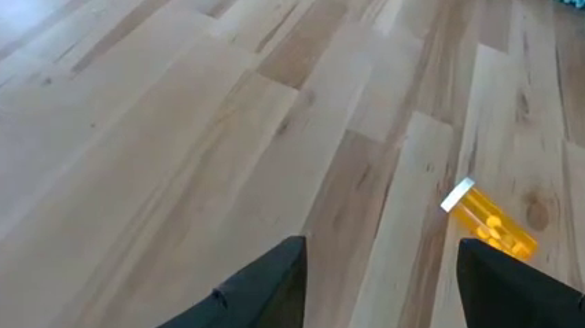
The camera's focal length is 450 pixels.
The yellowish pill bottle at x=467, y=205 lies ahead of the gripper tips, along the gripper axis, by 179 mm.
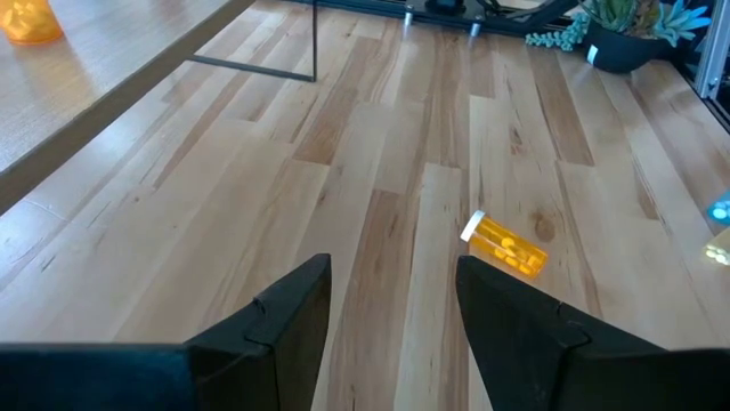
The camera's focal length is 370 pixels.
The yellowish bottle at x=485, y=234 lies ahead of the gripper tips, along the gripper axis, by 175 mm.
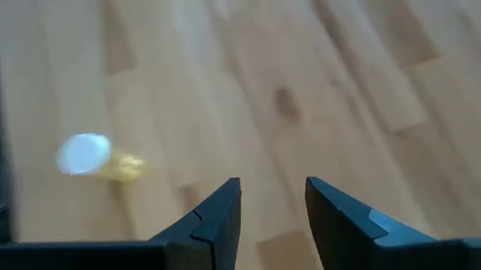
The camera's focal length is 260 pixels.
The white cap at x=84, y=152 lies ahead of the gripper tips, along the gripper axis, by 52 mm.
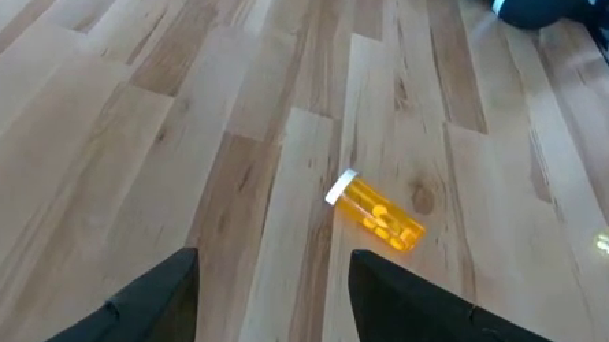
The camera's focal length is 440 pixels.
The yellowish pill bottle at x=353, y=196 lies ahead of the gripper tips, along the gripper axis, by 180 mm.
